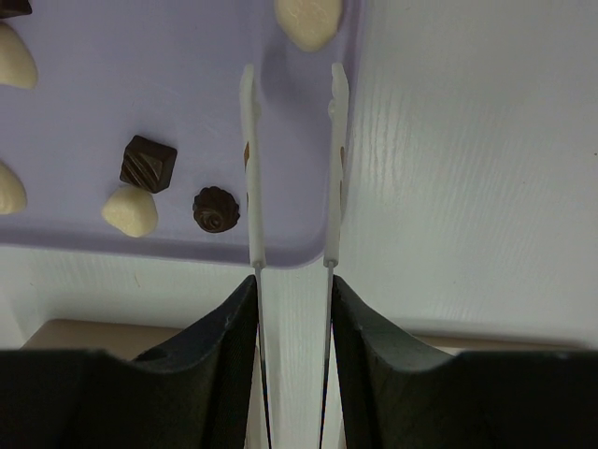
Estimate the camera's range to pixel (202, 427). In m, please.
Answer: approximately 0.063 m
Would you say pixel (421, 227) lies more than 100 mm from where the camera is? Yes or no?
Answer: yes
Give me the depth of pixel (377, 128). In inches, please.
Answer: approximately 8.1 in
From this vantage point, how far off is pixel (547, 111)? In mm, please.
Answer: approximately 197 mm
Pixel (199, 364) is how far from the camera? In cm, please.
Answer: approximately 6.1 cm
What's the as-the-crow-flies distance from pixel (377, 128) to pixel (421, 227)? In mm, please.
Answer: approximately 73 mm
